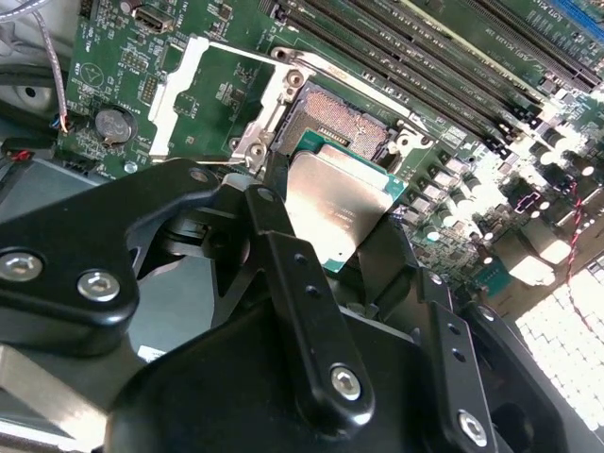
Prompt: the depth at the spot at (471, 81)? Use cm.
Response: 19.4 centimeters.

Prompt: the depth at the spot at (502, 217)? Use cm.
Response: 24.5 centimeters.

Prompt: Find the distance between the spot at (201, 135) and the camera. Use cm.
Response: 21.9 centimeters.

Prompt: Compute the depth of the spot at (557, 257) in camera coordinates. Use cm.
Response: 22.7 centimeters.

Prompt: What's the camera depth reading for the spot at (545, 179)? Use cm.
Response: 22.7 centimeters.

Prompt: Find the depth of the spot at (602, 357). Use cm.
Response: 19.5 centimeters.

Prompt: Is the separation between the spot at (431, 132) and the camera under 11 centimeters?
Response: No.

Prompt: How far is the spot at (602, 357) located from the spot at (545, 179)? Use cm.
Response: 10.3 centimeters.

